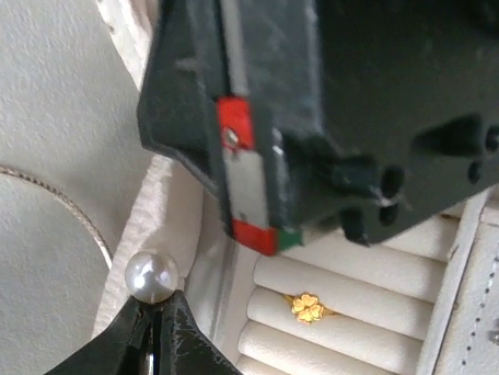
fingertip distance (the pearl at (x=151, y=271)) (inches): 0.8
